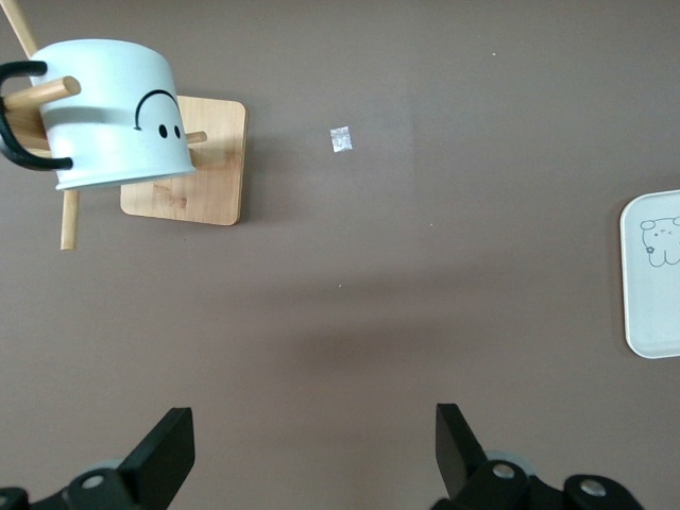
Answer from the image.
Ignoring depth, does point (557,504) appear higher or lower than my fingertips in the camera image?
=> lower
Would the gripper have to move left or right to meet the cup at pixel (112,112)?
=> left
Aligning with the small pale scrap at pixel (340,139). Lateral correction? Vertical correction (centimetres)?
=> 0.6 centimetres to the right, 18.4 centimetres up
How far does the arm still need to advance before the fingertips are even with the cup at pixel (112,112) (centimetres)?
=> roughly 11.1 centimetres
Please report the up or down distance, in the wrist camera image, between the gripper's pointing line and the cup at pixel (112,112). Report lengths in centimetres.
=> 14.8 centimetres up
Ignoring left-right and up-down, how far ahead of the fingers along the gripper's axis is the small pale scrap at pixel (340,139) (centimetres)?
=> roughly 38.6 centimetres
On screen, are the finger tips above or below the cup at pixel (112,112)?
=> below
